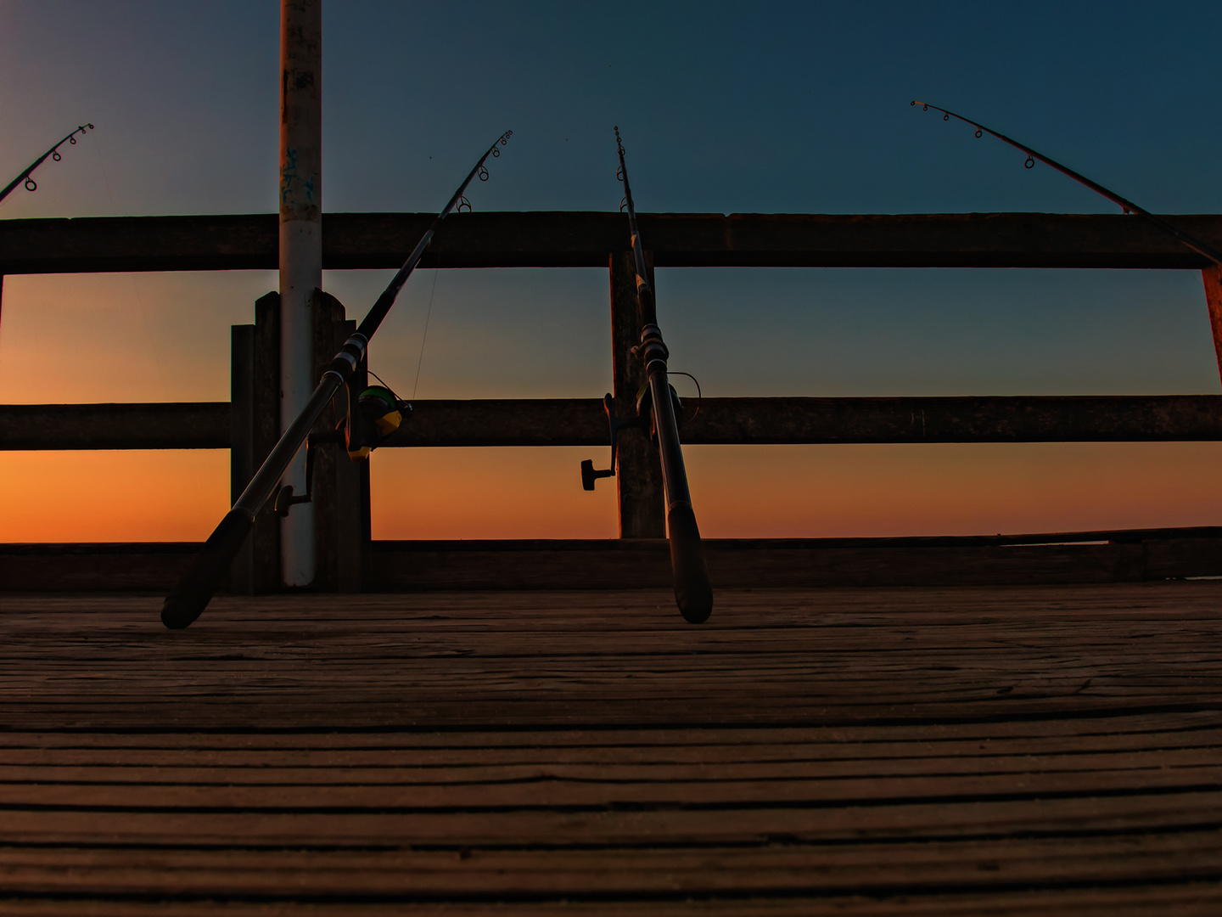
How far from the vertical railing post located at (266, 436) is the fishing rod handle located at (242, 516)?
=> 44.1 in
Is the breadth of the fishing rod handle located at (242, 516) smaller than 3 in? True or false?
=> true
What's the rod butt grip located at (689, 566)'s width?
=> 1.4 in
